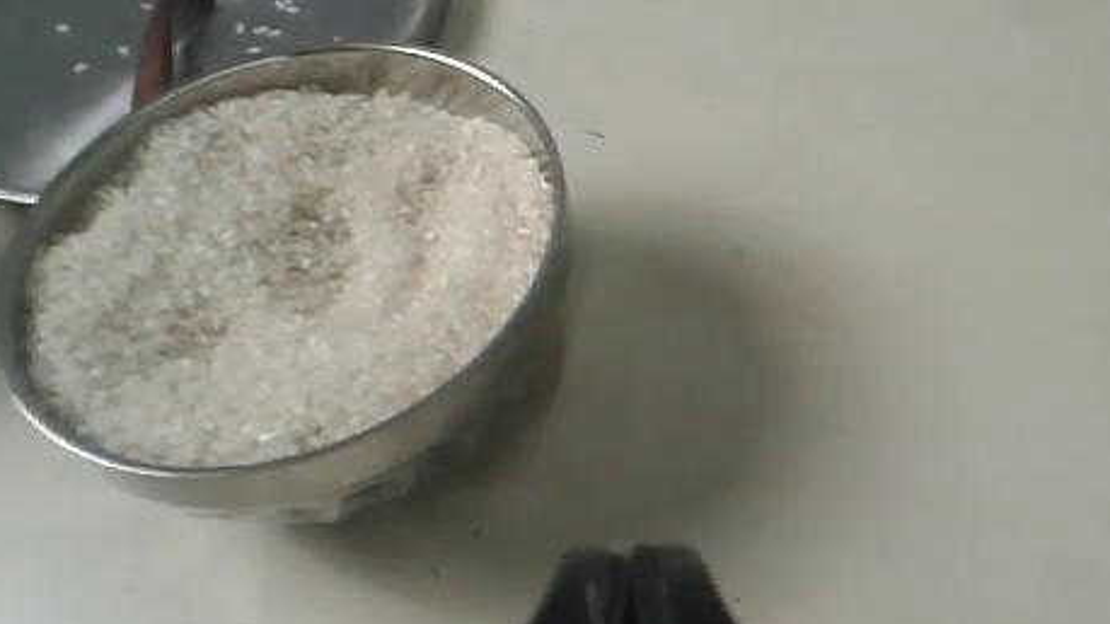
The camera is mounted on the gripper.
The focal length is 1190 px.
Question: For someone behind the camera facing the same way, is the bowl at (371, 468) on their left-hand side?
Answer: Yes.

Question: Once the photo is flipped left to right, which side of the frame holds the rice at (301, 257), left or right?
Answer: Right.

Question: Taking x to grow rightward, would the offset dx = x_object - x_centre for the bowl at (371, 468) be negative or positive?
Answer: Negative.

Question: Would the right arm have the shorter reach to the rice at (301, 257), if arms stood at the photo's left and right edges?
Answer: No.

